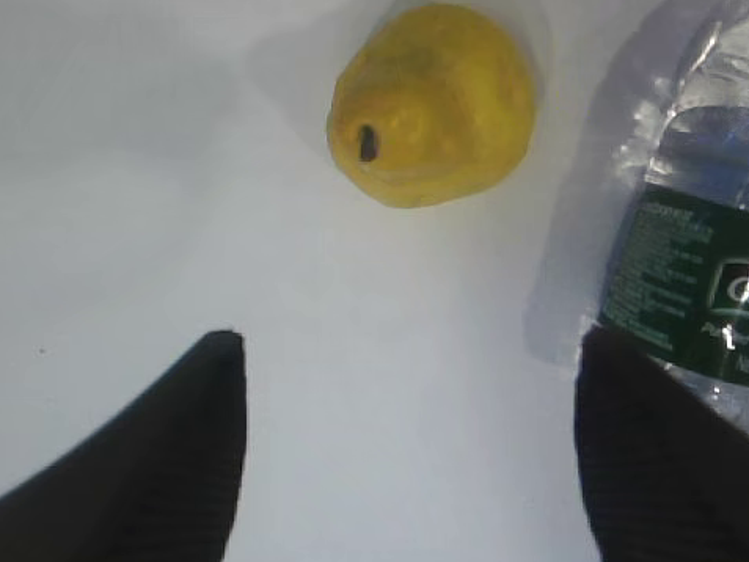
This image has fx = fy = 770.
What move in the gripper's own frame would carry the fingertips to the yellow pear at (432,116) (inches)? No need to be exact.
right: 0 inches, then up: 0 inches, then forward: 5 inches
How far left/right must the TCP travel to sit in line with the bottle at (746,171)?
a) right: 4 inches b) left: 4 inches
a)
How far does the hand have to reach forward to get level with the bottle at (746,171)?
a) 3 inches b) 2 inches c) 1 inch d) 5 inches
d)
